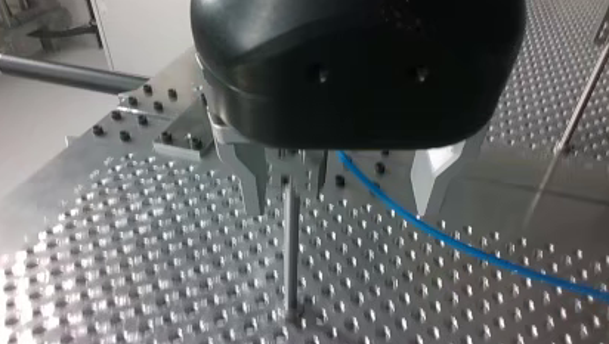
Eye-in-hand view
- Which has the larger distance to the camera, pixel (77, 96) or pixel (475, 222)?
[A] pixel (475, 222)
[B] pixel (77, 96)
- [B]
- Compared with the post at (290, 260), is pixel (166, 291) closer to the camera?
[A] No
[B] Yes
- [A]
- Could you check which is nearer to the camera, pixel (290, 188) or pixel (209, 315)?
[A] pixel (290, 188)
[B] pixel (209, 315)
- [A]
